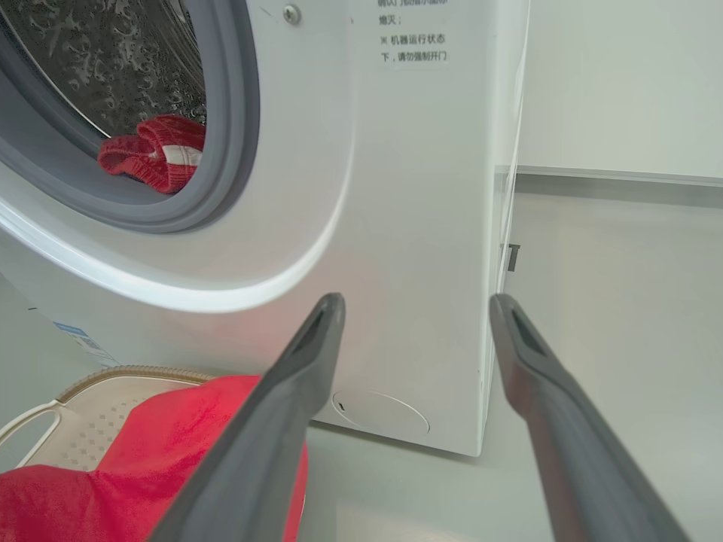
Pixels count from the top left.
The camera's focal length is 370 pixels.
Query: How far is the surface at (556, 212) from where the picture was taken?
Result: 739 millimeters
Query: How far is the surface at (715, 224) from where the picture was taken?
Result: 620 millimeters
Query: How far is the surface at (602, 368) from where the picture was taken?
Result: 443 millimeters
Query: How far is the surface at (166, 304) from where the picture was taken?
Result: 355 millimeters
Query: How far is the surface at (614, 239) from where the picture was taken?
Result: 640 millimeters
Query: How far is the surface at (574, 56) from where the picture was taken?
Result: 597 millimeters
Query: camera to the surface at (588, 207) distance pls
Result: 735 millimeters
